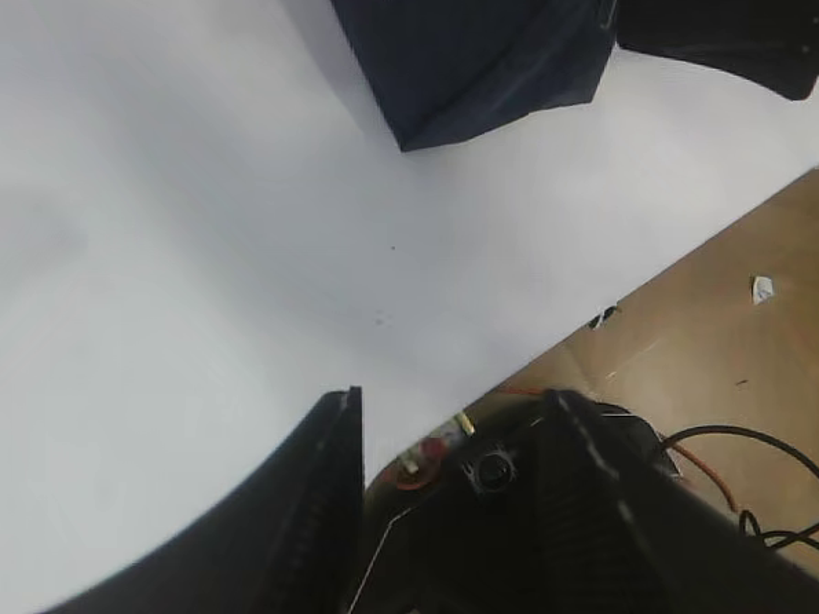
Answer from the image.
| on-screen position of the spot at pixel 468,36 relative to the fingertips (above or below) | above |
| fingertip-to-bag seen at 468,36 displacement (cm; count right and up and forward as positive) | [0.8, 5.9, 19.9] |
